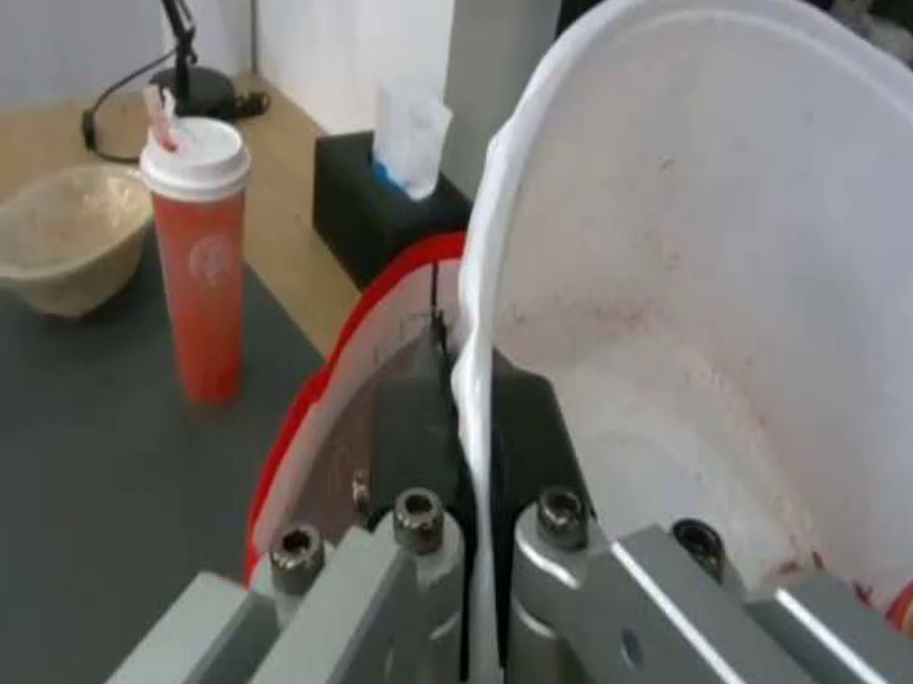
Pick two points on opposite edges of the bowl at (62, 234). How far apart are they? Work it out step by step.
Actual size: about 14.3 cm
Endpoints: (30, 185), (106, 299)
Size in the image = sqrt((106 - 30)^2 + (299 - 185)^2) = 137 px
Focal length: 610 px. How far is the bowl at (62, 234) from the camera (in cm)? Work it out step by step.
Depth = focal length * actual size / size in the image = 610 * 14.3 / 137 = 63.7 cm
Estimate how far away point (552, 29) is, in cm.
87.9
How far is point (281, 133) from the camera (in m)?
1.011
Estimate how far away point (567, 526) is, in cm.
8.7
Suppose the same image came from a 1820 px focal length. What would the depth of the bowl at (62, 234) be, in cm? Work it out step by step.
Depth = focal length * actual size / size in the image = 1820 * 14.3 / 137 = 190.0 cm
